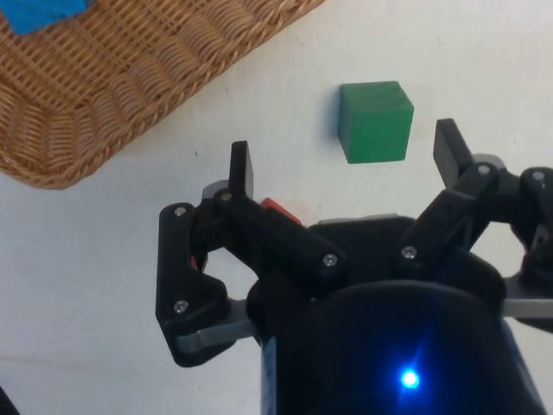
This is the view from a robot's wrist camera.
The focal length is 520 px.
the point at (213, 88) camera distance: 0.437 m
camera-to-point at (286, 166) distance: 0.493 m
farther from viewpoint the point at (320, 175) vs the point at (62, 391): The point at (62, 391)
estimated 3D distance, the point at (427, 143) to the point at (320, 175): 0.104 m
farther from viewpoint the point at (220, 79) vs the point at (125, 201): The point at (125, 201)
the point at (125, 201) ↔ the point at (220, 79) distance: 0.154 m
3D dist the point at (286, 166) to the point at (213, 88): 0.102 m
